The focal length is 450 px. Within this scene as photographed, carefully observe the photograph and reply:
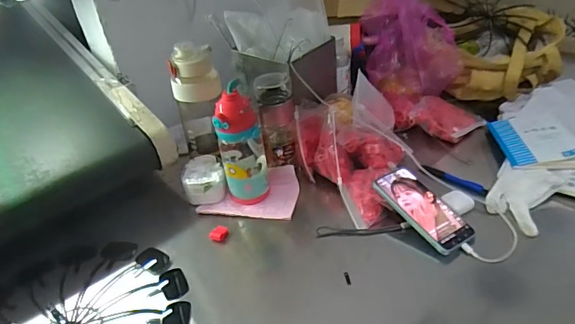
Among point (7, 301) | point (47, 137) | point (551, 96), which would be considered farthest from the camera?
point (551, 96)

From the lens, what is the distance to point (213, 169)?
32.55 inches

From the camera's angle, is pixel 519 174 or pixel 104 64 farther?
pixel 104 64

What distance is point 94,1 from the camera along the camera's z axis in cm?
88.5

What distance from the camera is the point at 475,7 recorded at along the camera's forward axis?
1033 mm

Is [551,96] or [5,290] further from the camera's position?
[551,96]

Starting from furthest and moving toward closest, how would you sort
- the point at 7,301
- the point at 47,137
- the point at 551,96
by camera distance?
the point at 551,96, the point at 47,137, the point at 7,301

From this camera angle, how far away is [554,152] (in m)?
0.782

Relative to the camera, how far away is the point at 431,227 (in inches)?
26.67

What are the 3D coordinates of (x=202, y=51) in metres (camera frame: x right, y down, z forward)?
(-0.147, -0.191, 0.782)

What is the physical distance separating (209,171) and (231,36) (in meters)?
0.274

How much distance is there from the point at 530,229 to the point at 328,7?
0.643 meters

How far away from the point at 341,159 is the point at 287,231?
0.177 m

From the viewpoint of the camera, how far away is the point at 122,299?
2.227 ft

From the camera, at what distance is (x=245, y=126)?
2.390 feet

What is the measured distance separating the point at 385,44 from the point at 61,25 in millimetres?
722

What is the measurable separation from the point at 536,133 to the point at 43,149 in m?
0.878

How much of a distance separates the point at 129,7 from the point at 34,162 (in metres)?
0.388

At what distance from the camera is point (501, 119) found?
0.925m

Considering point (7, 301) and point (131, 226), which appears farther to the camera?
point (131, 226)

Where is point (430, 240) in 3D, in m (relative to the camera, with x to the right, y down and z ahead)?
(0.209, 0.115, 0.663)

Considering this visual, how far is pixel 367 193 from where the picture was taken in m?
0.742

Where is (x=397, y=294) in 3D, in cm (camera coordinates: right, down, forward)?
(23.2, 27.9, 95.8)
